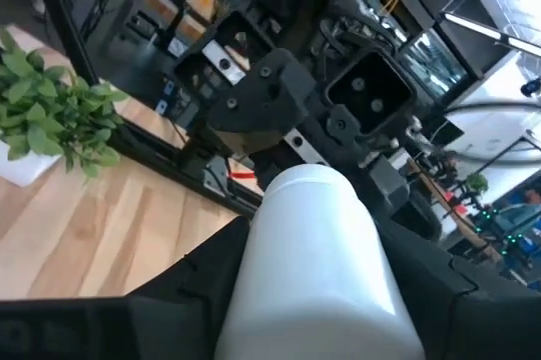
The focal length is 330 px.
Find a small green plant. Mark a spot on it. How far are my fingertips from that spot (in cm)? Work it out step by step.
Where the fingertips would meet: pixel (315, 233), depth ≈ 10.9 cm
Small green plant: pixel (51, 118), depth ≈ 31.0 cm
Ahead = object depth - fingertip depth = 31.0 - 10.9 = 20.1 cm
Right of the fingertips ≈ -23.3 cm
Down from the fingertips ≈ -7.6 cm
Total distance = √(ahead² + right² + down²) = √(20.1² + (-23.3)² + (-7.6)²) = 31.7 cm
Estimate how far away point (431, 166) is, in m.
3.781
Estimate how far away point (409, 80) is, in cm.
20.1
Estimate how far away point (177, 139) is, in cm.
66.8
